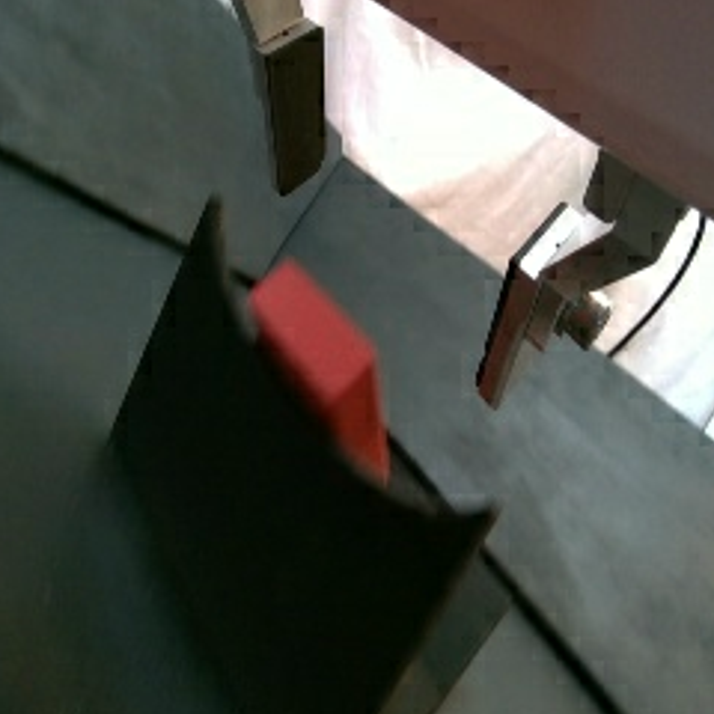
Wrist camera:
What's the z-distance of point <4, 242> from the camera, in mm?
Close to 219 mm.

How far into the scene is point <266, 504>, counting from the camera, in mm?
I'd say 125 mm.

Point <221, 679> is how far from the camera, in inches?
Around 4.9 in.

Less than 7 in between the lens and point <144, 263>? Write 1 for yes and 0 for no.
0

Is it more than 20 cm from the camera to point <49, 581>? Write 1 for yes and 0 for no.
0

